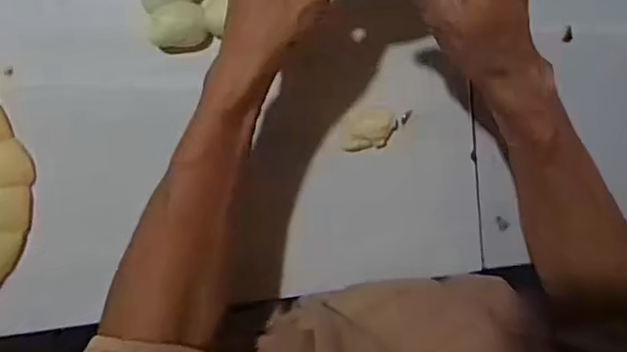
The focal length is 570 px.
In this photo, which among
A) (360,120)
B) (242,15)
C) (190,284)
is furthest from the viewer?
(360,120)

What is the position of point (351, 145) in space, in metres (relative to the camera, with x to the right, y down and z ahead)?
(0.033, -0.027, 0.476)

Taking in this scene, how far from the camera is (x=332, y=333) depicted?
1.359ft

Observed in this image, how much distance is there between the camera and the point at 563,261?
0.391m

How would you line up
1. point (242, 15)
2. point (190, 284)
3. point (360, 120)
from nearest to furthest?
point (242, 15)
point (190, 284)
point (360, 120)

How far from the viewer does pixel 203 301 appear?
1.234ft

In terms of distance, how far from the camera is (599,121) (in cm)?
63.3

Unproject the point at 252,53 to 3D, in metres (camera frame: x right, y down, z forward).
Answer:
(-0.034, -0.072, 0.325)

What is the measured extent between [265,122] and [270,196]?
0.062 metres

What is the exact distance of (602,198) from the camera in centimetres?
38.7

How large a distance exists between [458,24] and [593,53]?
380 mm

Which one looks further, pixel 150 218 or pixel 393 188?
pixel 393 188

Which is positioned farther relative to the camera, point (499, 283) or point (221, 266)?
point (499, 283)

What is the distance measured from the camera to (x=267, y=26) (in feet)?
1.055

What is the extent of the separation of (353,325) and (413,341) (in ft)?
0.149

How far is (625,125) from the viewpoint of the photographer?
61.0 cm

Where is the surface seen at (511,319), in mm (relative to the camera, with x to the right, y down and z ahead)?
(147, 103, 428)

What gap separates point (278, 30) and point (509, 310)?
0.902 feet

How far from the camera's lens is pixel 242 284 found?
48.3 cm

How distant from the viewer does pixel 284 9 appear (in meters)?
0.319

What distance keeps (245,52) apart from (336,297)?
22.2 cm

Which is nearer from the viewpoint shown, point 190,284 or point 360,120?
point 190,284

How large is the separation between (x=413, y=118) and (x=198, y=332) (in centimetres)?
23.4
